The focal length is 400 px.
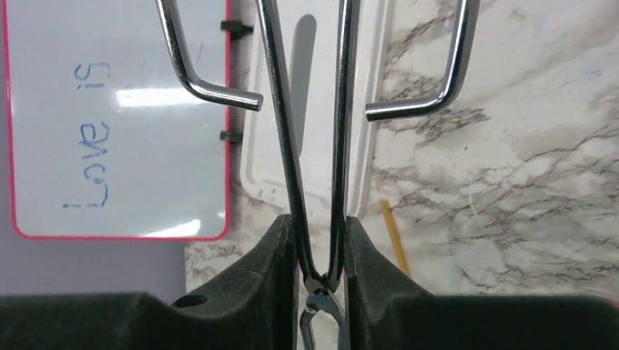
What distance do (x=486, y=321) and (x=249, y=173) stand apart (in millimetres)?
520

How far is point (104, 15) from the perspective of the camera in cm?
54.8

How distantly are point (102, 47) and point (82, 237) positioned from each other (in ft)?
0.871

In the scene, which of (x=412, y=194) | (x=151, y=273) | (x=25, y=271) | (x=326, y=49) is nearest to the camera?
(x=412, y=194)

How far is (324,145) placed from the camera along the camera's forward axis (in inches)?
17.24

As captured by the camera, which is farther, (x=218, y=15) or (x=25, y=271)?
(x=25, y=271)

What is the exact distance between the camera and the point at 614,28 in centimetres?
25.4

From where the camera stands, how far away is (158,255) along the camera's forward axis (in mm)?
734

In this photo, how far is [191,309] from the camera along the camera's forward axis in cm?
6.8

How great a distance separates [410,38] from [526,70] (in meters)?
0.116

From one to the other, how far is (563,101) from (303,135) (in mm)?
268

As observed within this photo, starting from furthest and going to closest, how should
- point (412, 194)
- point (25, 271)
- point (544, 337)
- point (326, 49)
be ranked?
point (25, 271), point (326, 49), point (412, 194), point (544, 337)

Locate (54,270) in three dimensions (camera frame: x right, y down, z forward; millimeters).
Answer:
(-391, 147, 630)

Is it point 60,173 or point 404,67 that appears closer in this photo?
point 404,67

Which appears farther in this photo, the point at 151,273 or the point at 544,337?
the point at 151,273

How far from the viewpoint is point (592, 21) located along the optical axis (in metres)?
0.264

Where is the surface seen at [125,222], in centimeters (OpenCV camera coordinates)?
(-25.8, 6.6, 57.2)

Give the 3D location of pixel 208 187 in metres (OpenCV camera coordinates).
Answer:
(-0.141, 0.018, 0.569)

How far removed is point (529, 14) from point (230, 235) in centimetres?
47.6

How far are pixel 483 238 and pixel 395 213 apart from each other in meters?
0.090

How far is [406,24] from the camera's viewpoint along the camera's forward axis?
37.6 centimetres

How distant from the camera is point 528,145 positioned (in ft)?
0.970

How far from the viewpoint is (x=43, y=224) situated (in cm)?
57.0
